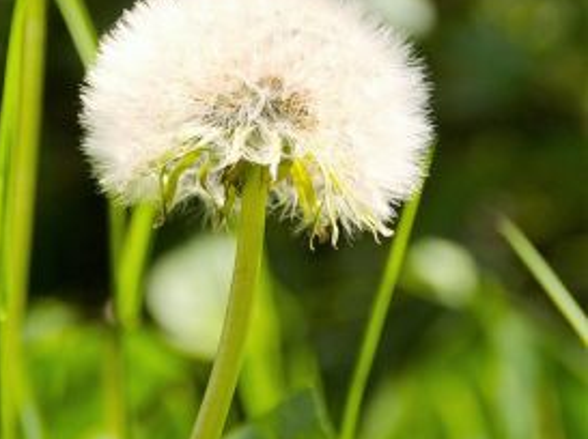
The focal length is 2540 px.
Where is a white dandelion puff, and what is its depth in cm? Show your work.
Location: (259, 100)
Opposite edges: (91, 74), (427, 125)
Size in the image = sqrt((427 - 91)**2 + (125 - 74)**2) = 340 px
Physical size ~ 4.4 cm
Distance = focal length * physical size / size in the image = 2540 * 4.4 / 340 = 32.9 cm
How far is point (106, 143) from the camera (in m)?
0.329
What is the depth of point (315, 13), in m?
0.336
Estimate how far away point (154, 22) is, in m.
0.336
